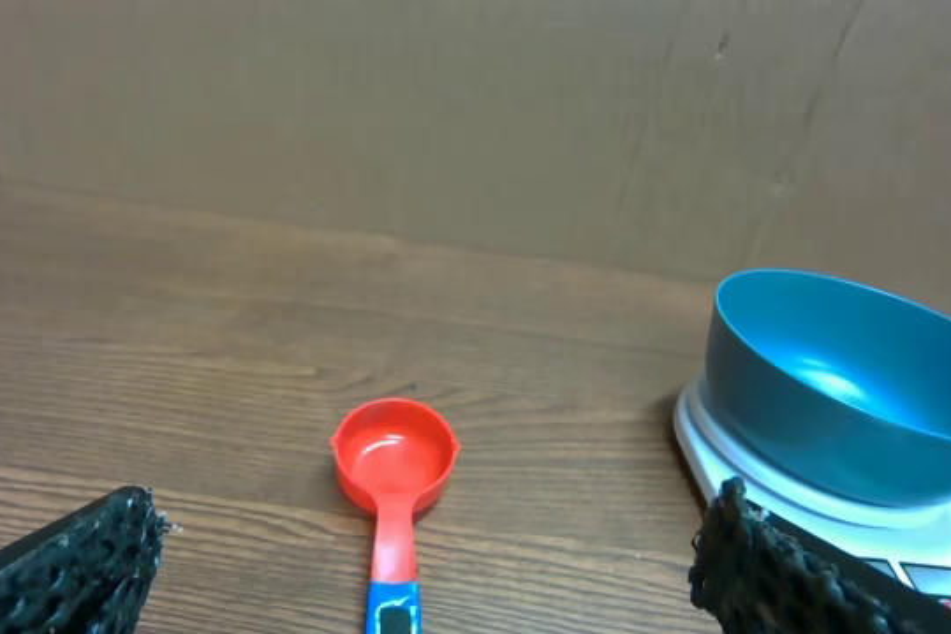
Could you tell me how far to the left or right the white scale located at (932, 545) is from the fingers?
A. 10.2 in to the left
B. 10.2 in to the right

B

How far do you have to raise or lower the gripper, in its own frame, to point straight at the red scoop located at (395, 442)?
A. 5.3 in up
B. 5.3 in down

B

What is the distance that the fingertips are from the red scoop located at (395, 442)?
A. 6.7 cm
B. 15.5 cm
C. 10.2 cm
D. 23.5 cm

D

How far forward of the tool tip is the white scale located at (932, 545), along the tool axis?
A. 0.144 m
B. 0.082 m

A

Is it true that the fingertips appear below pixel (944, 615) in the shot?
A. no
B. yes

A

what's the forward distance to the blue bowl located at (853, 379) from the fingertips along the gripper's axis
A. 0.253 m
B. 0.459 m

A

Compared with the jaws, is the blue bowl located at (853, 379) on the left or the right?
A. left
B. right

B

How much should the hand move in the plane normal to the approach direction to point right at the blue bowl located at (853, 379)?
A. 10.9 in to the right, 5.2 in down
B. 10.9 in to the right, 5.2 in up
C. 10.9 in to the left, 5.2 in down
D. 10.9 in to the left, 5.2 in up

A

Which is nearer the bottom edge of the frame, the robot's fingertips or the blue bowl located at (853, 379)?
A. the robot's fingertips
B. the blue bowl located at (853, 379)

A

